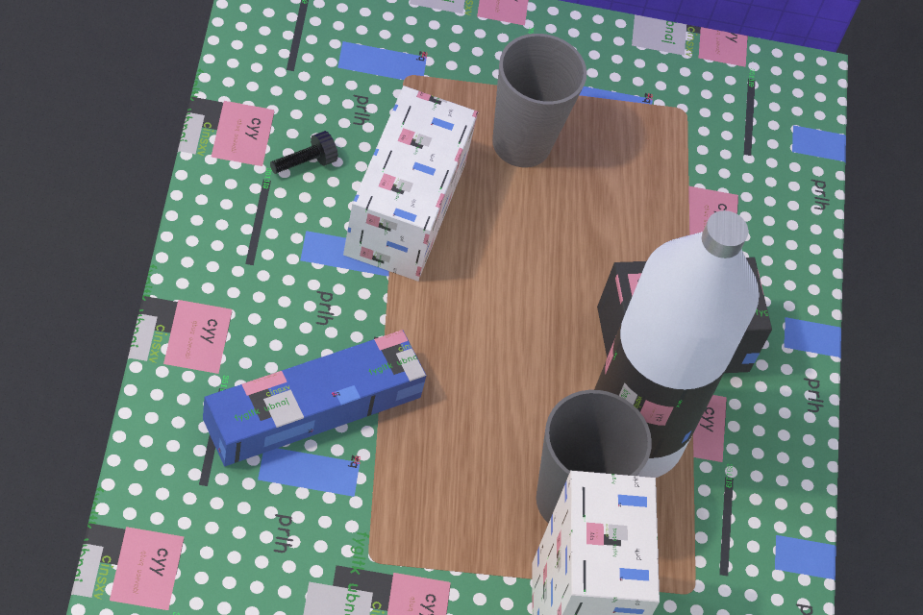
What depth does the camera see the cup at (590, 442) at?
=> roughly 1.65 meters
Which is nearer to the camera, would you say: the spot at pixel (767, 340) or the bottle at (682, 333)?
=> the bottle at (682, 333)
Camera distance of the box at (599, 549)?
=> roughly 1.47 meters
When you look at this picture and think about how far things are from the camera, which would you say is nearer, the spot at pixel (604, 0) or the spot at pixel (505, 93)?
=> the spot at pixel (505, 93)
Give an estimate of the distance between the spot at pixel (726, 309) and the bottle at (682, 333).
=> roughly 0.04 meters
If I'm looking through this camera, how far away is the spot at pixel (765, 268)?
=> roughly 1.82 meters
